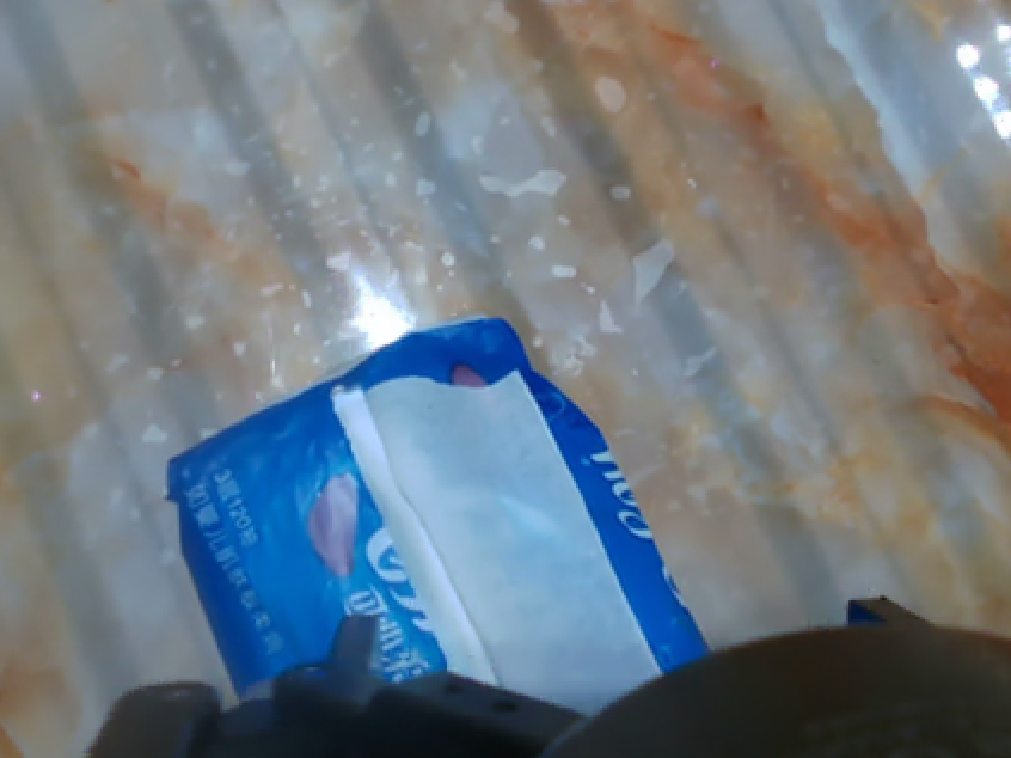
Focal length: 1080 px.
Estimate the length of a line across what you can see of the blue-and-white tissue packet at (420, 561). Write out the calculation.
Real span: about 10.5 cm
Edges: (225, 660), (614, 465)
Span in the image = sqrt((614 - 225)^2 + (660 - 465)^2) = 435 px
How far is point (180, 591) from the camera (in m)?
0.291
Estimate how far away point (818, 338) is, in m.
0.307
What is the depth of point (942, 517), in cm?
30.1
